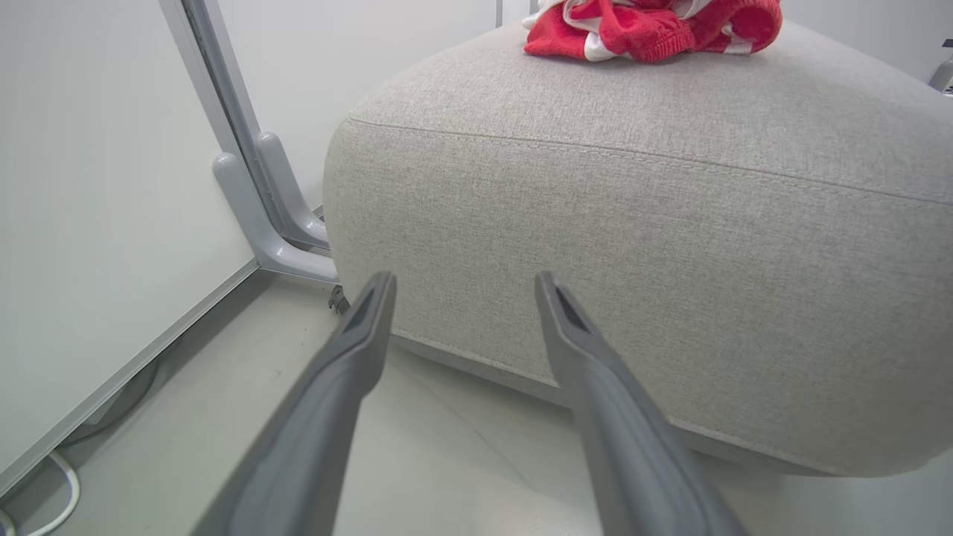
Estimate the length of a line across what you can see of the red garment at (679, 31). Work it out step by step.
Real span ~ 19.5 cm
Edge pixels: (530, 31), (778, 31)
Span in the image = 778 - 530 = 248 px
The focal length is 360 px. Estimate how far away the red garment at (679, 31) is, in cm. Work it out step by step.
Distance = focal length * real span / span in the image = 360 * 19.5 / 248 = 28.3 cm
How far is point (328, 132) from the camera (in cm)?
65.6
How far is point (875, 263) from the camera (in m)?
0.186
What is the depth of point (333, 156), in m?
0.327
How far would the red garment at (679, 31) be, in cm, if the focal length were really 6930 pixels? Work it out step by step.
Distance = focal length * real span / span in the image = 6930 * 19.5 / 248 = 544.9 cm
